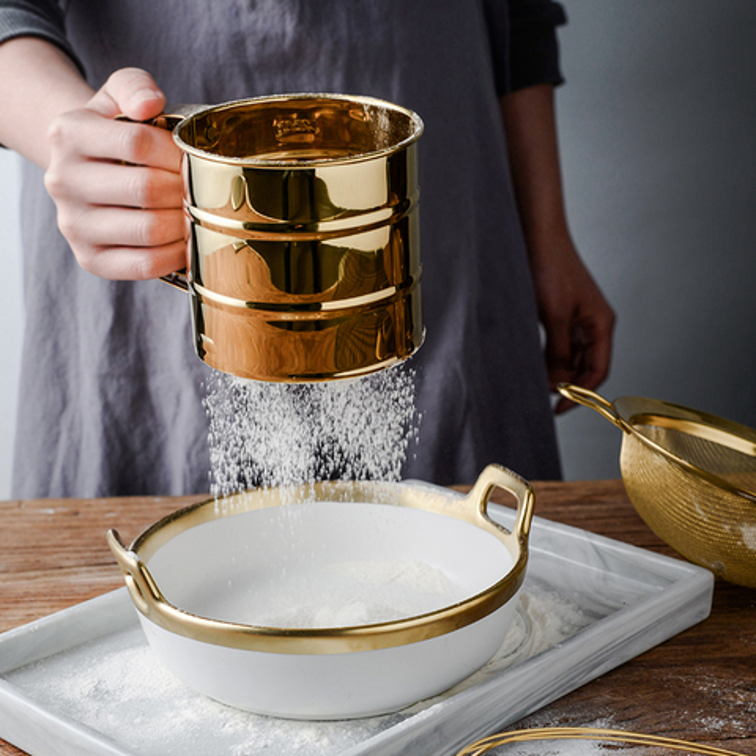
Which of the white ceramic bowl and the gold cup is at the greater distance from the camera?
The white ceramic bowl is farther.
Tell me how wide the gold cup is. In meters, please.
About 0.091 meters across.
